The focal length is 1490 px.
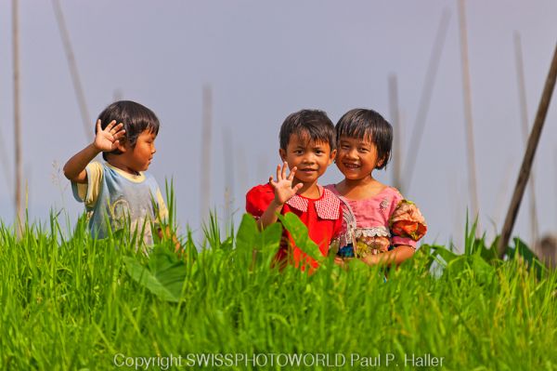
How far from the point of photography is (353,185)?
5.58 metres

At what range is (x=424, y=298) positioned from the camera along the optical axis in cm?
477

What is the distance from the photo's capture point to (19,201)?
365 inches

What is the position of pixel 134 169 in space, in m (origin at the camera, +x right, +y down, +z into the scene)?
(-0.56, -0.06, 5.77)

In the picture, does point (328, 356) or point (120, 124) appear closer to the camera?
point (328, 356)

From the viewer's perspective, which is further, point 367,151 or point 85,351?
point 367,151

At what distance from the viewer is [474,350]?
4309 millimetres

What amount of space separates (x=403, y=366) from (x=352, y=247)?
51.7 inches

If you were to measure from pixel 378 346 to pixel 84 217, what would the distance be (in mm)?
1806

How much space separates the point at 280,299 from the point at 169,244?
28.0 inches

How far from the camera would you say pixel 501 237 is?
6.61m

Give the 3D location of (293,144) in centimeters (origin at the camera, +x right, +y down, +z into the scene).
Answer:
(5, -14, 505)

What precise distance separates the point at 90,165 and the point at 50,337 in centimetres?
115

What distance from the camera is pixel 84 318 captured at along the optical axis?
4.95 m

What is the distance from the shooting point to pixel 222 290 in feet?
15.1

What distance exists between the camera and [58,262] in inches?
212

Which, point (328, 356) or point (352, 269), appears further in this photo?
point (352, 269)

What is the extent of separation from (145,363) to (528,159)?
2758 mm

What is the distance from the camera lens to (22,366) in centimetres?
444

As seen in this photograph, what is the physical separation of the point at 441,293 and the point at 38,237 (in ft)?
5.46

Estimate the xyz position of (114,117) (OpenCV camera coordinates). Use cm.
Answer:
(-62, -26, 564)
